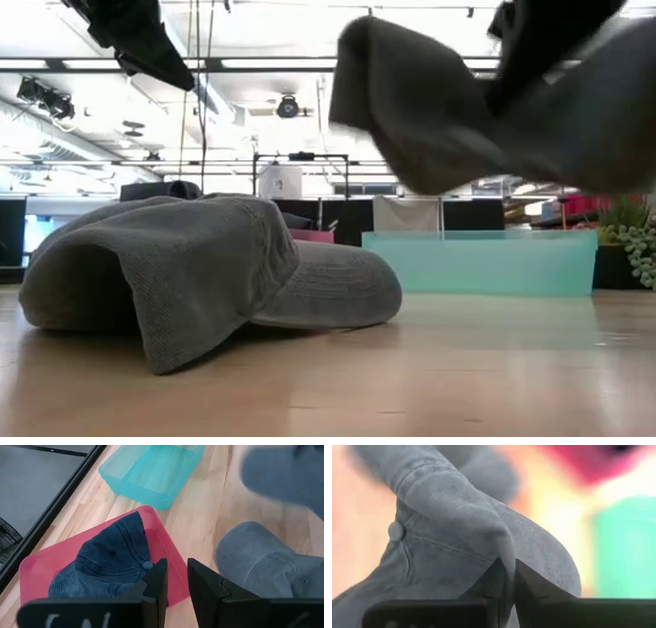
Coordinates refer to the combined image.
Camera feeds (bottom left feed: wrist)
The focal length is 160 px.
Input: Would you say the teal tray at column 152, row 470 is left or right of the gripper?
Output: Left
Input: Find the left/right offset of the blue denim cap at column 109, row 564 relative to the tips of the gripper. Round it. Say it as you would aloud.
Output: Ten centimetres left
Input: In the approach direction, what's the distance between the fingertips and the red tray at column 167, row 541? Round it. Say it as you would aloud.
Output: Nineteen centimetres
Input: Tell me how much farther the gripper must advance to line up with the teal tray at column 152, row 470. Round it. Say it as you would aloud.
Output: Forty centimetres
